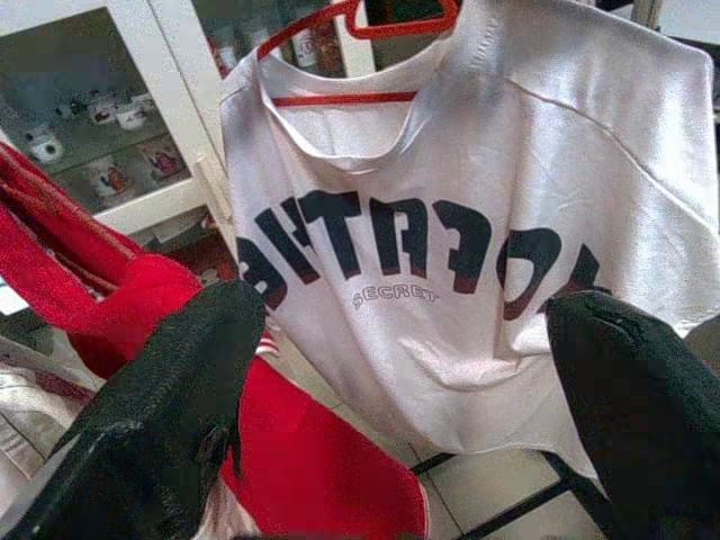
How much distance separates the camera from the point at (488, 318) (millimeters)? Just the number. 448
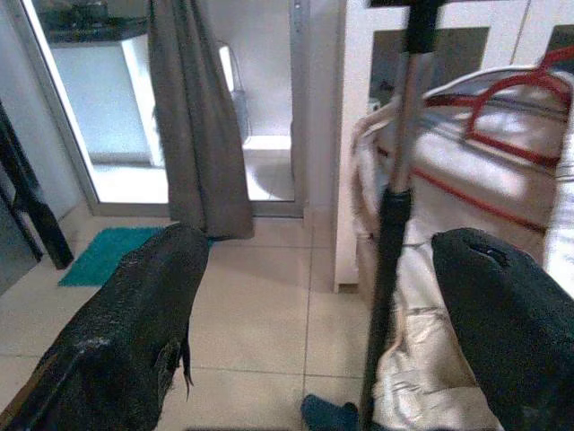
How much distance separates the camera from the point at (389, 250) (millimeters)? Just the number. 358
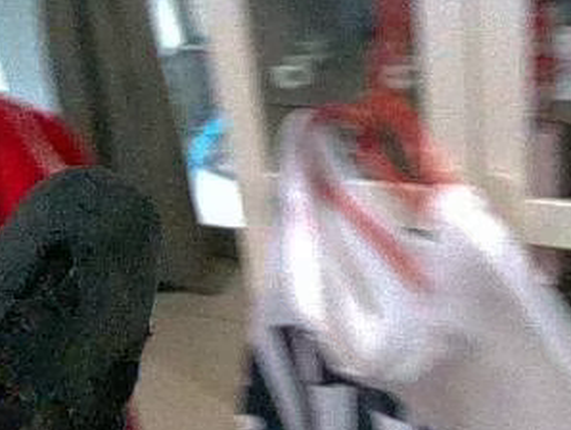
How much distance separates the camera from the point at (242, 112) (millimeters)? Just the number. 1054
